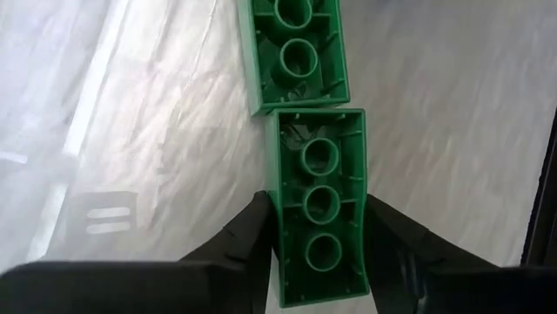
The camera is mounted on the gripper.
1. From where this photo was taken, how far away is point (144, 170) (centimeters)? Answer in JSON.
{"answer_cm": 9.6}
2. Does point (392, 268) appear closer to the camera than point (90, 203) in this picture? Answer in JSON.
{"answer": true}
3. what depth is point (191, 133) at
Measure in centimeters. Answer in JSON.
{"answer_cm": 9.9}
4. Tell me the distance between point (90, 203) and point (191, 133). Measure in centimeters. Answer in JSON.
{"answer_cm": 4.0}
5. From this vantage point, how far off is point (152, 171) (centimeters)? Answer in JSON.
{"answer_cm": 9.6}
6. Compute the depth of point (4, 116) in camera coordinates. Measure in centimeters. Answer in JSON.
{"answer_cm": 8.6}
